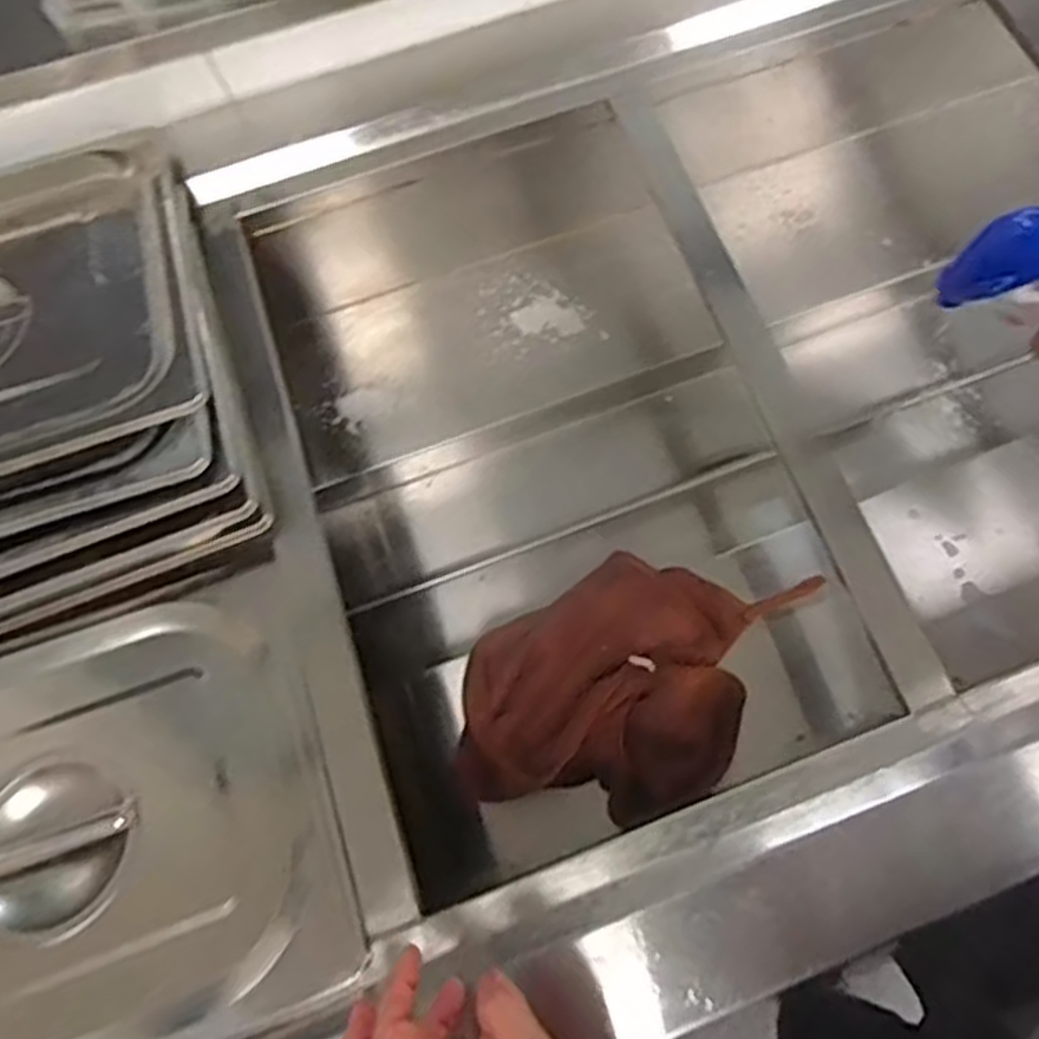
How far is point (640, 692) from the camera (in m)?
0.655
